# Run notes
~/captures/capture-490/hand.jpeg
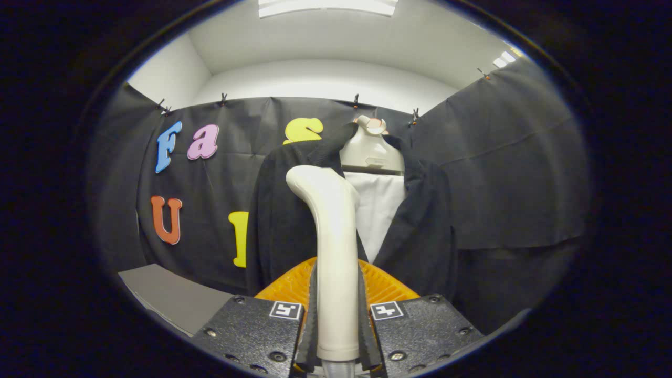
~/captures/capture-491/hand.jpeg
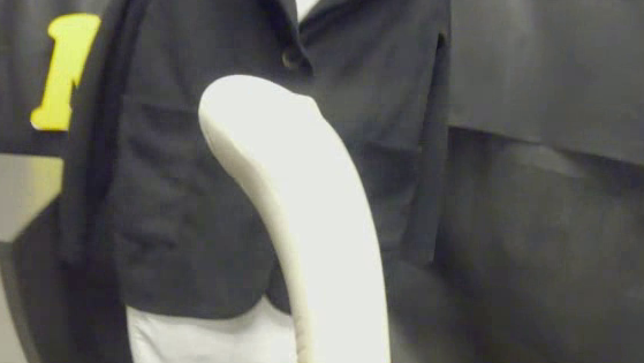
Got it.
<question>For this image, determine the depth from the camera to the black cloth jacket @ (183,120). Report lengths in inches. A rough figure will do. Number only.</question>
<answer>14</answer>
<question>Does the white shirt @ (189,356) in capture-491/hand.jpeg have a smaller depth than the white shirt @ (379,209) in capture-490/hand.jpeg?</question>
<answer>nope</answer>
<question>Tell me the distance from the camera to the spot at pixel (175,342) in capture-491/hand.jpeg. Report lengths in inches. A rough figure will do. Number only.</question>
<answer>14</answer>
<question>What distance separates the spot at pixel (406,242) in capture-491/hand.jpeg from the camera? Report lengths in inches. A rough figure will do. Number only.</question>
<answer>19</answer>
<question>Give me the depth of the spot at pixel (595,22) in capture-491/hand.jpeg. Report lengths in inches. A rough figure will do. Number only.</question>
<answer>18</answer>
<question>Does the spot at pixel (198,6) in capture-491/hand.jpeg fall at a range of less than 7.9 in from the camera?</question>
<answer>nope</answer>
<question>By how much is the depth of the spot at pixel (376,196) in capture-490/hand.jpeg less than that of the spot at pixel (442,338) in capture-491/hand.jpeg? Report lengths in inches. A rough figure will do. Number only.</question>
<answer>18</answer>
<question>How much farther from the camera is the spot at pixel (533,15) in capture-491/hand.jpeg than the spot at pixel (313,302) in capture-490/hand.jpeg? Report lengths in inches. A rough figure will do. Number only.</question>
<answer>20</answer>
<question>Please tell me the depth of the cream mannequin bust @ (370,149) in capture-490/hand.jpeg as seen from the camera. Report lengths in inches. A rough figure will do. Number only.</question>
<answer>12</answer>
